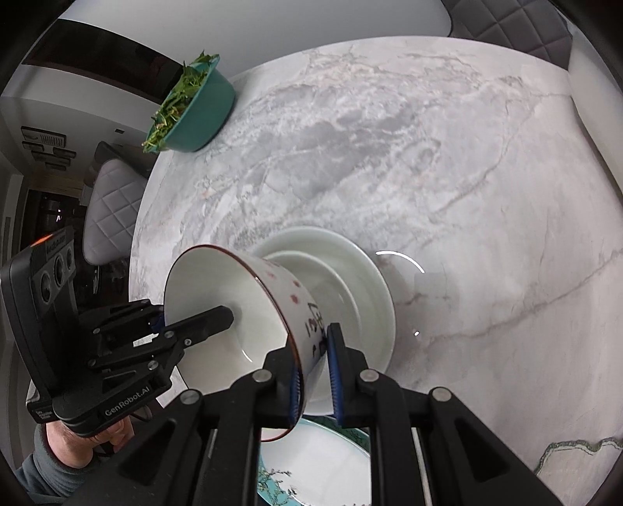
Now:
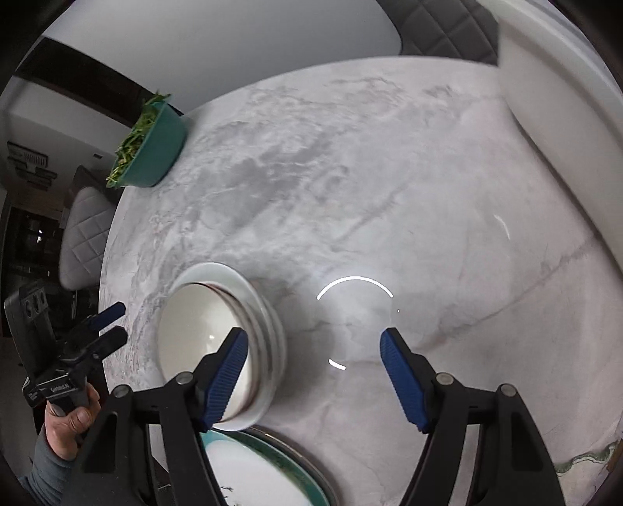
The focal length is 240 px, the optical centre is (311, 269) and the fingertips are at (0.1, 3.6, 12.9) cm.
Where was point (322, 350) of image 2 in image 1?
[418, 324]
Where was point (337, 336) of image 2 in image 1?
[435, 309]
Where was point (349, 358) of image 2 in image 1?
[445, 331]
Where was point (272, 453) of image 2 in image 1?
[351, 433]
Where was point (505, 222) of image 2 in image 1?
[574, 213]
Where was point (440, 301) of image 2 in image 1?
[526, 279]
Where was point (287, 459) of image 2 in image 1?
[368, 438]
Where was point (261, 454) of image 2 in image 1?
[338, 434]
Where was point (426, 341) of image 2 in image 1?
[513, 316]
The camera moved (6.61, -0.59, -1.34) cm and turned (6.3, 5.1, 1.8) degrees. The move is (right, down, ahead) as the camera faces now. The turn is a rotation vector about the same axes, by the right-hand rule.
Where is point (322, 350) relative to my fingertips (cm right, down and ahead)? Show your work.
Same point in image 1: (418, 324)
Lens distortion: too large to triangulate
Estimated depth ~ 19.9 cm
Right of the camera ~ 1.0 cm
Down from the camera ~ 7.0 cm
Offset = (right, down, depth) - fingertips = (1.0, 7.0, 19.9) - (0.1, 3.6, 12.9) = (0.9, 3.4, 7.0) cm
Between the fingers? no
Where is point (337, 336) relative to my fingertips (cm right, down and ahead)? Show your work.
Same point in image 1: (435, 309)
Lens distortion: too large to triangulate
Estimated depth ~ 19.6 cm
Right of the camera ~ 2.2 cm
Down from the camera ~ 5.7 cm
Offset = (right, down, depth) - fingertips = (2.2, 5.7, 19.6) - (0.1, 3.6, 12.9) = (2.1, 2.1, 6.7) cm
Between the fingers? no
